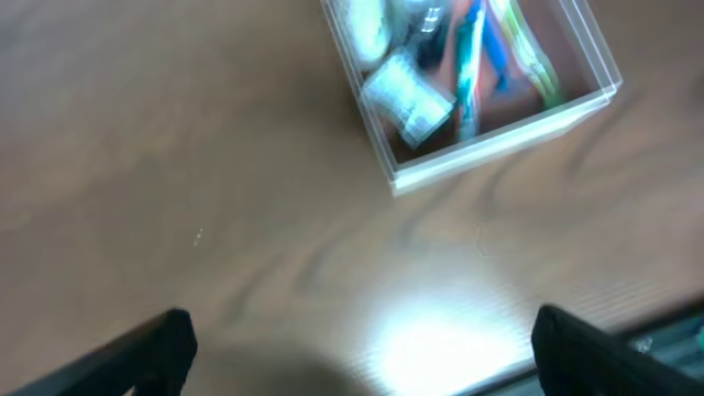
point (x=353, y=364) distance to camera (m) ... 0.378
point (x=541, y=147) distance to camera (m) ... 0.369
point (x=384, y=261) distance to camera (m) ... 0.383
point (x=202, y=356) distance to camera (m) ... 0.406
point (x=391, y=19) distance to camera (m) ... 0.323
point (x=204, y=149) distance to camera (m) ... 0.430
